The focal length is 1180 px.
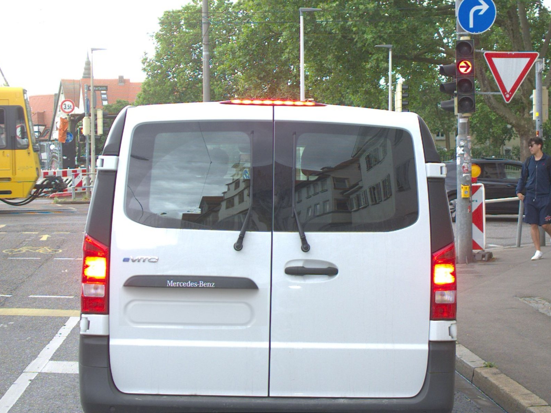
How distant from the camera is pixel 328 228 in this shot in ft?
17.8

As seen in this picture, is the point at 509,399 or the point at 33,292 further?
the point at 33,292

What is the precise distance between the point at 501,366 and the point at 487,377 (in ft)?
1.55

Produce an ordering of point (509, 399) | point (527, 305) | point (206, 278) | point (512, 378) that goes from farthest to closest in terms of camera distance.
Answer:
point (527, 305) → point (512, 378) → point (509, 399) → point (206, 278)

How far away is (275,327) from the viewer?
5462 mm

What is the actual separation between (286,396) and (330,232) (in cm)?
78

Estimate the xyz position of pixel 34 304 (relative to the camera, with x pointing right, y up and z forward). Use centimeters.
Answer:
(-261, -105, 1270)

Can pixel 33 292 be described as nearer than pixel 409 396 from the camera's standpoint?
No

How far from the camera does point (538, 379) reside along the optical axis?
27.7ft

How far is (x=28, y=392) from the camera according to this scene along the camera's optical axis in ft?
26.7

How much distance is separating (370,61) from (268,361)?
4663cm

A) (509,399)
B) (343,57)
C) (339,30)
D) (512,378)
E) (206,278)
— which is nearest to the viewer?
(206,278)

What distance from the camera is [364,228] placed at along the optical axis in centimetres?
544

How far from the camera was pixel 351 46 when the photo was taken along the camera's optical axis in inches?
1947

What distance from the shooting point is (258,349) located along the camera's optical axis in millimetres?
5478

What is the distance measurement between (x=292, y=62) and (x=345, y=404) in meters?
43.5

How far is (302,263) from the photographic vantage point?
214 inches

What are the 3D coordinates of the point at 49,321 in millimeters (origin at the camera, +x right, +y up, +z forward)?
(-2212, -1123, 11490)

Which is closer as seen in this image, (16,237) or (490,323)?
(490,323)

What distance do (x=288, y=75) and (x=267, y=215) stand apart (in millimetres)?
43037

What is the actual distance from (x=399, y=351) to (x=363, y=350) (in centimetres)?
17

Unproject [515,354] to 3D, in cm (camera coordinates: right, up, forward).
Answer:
(191, -117, 943)

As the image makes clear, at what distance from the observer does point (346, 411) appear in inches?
214
